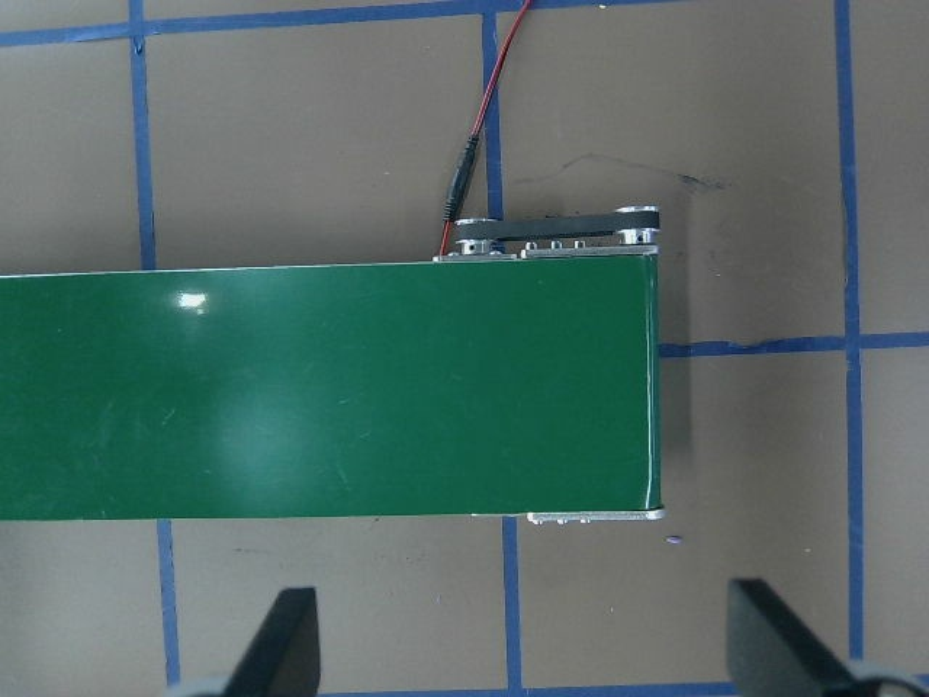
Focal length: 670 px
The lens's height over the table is 0.46 m.
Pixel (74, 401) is 0.07 m above the table.
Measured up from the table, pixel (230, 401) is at 0.07 m.
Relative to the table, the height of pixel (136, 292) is 0.07 m.
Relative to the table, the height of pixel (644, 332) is 0.07 m.
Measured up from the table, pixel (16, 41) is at 0.00 m.
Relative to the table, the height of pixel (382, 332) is 0.07 m.
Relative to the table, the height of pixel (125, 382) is 0.07 m.
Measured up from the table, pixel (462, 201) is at 0.00 m.
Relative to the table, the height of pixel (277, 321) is 0.07 m.
